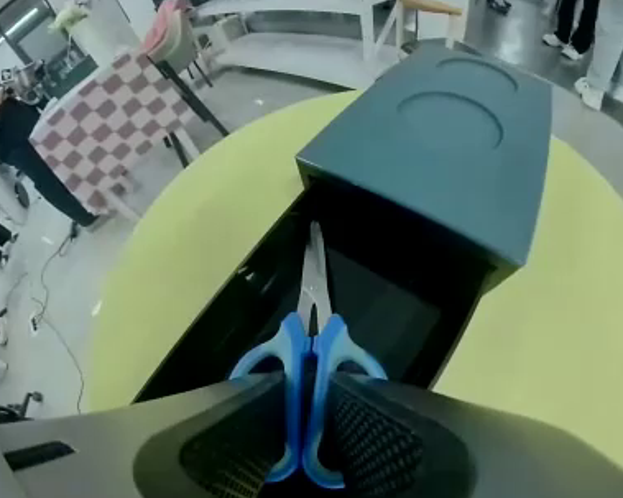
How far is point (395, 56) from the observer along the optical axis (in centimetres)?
125.0

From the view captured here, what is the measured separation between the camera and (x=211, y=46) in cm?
190.2

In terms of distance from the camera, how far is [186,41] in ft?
3.217

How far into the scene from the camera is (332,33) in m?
1.535
